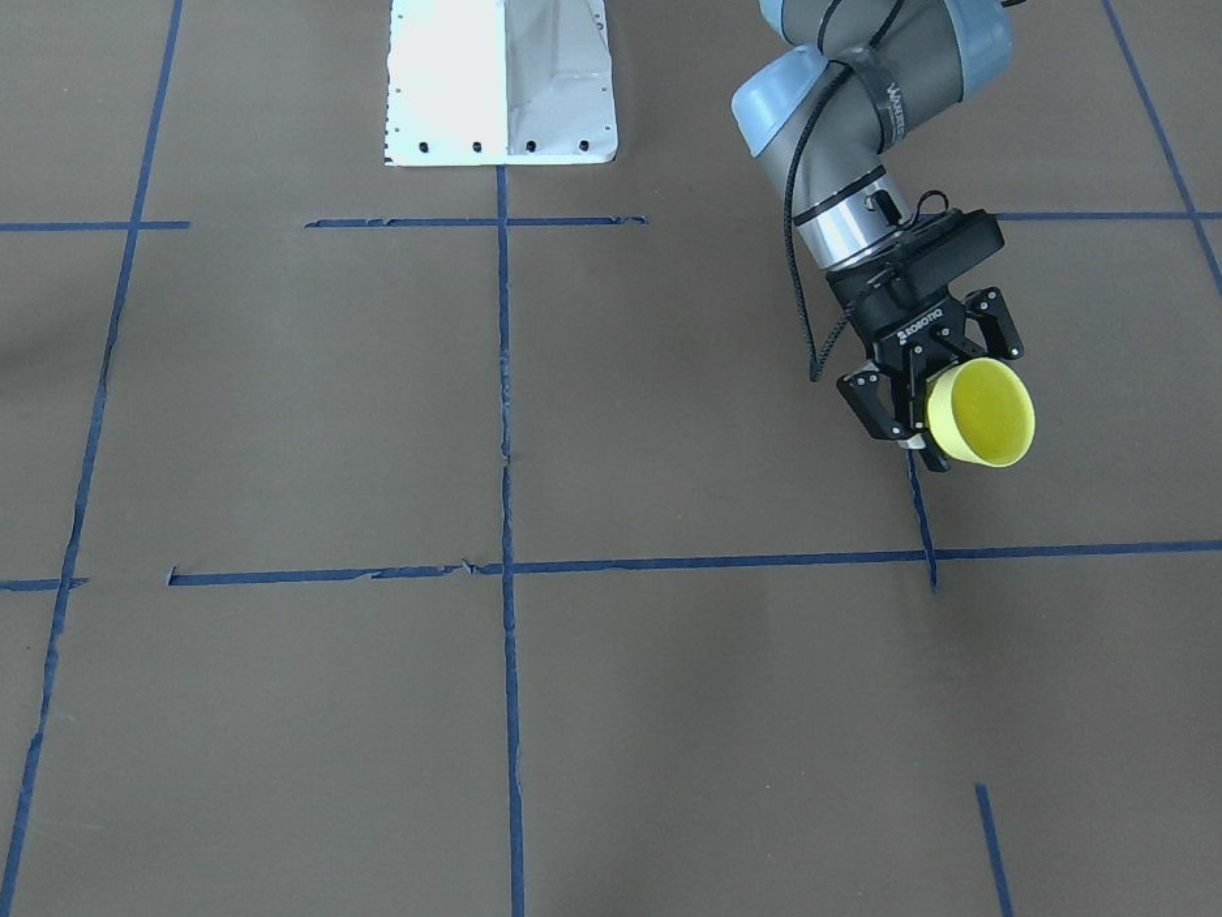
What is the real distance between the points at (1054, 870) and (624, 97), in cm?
90.1
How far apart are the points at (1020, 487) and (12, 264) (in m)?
1.060
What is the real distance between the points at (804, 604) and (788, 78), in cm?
45.5
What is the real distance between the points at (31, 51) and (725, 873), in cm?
117.3
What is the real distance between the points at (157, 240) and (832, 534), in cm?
76.4
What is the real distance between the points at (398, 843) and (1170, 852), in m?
0.645
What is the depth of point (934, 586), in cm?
84.5
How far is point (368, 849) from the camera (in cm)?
73.4
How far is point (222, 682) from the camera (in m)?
0.783
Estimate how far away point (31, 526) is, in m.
0.835
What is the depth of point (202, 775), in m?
0.751
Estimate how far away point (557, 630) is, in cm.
81.4
